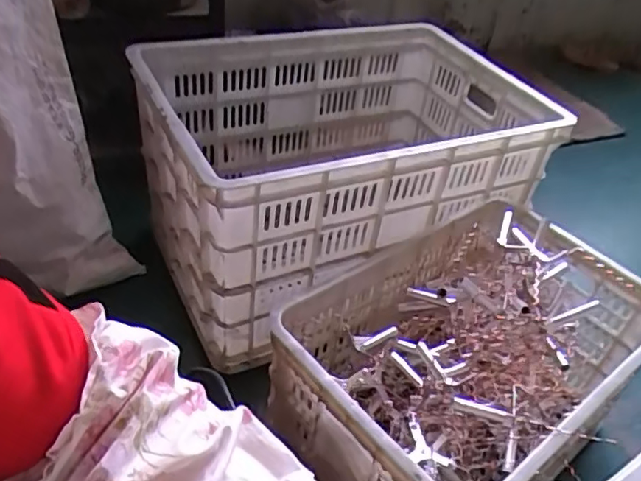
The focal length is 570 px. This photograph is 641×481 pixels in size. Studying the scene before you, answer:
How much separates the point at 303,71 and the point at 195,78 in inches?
8.15

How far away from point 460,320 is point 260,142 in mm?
582

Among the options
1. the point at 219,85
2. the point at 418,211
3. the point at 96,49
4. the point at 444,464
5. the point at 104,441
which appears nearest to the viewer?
the point at 104,441

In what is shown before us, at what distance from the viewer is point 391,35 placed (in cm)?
122.2

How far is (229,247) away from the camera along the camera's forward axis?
0.789 m

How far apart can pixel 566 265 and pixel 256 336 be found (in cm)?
50.0

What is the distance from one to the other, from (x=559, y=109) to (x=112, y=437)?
88.7cm

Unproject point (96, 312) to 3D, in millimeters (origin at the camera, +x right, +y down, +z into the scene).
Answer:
(-140, 45, 361)

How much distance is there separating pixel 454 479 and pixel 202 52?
0.783 metres

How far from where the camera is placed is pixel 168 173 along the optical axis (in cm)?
94.6

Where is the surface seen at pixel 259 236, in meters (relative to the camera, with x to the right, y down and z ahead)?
(-0.085, -0.005, 0.810)

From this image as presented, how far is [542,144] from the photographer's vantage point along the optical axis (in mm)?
992

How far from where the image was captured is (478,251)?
1005mm

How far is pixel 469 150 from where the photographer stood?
89.8 cm

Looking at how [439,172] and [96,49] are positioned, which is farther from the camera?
[96,49]

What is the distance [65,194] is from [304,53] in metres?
0.491

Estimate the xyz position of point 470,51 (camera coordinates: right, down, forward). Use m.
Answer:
(0.277, -0.349, 1.064)

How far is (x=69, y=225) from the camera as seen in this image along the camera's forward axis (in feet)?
3.001

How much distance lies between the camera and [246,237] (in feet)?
2.587

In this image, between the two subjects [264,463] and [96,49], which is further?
[96,49]

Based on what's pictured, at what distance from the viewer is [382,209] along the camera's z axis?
0.891 meters

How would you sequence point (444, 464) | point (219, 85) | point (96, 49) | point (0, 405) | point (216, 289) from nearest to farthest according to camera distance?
point (0, 405), point (444, 464), point (216, 289), point (219, 85), point (96, 49)

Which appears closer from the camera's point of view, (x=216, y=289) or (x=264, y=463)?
(x=264, y=463)
